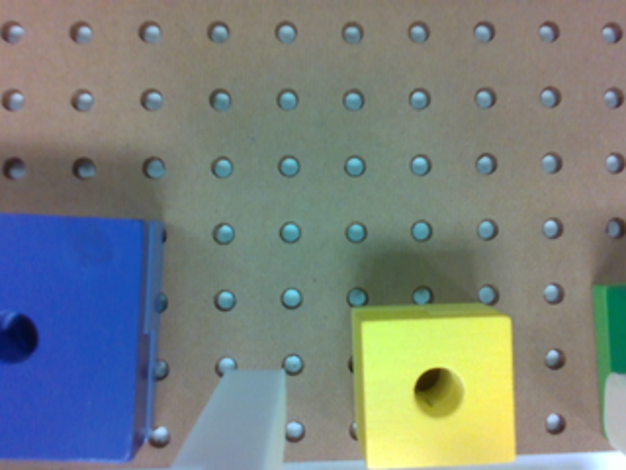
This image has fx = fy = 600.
Query: i need the depth for the spot at <134, 20>
Measure in cm. No need to be exact. Don't use digits.
Result: Twenty-three centimetres.
Query: what depth is the spot at <108, 447> at
Measure in cm. No need to be exact. Don't use digits.
Result: Twenty centimetres.
Query: which is nearer, the spot at <77, 398> or the spot at <505, 32>
Result: The spot at <77, 398>.
Query: Check: the spot at <439, 337> nearer than 8.1 centimetres to camera?
Result: Nope.
Query: How far does the spot at <112, 120> lie from the point of view of this shot, in cm? No need to be exact. Don't use digits.
Result: Twenty-three centimetres.
Query: At what distance from the camera does the spot at <581, 418> appear, in cm? No need to be exact. Don't use digits.
Result: Twenty-four centimetres.
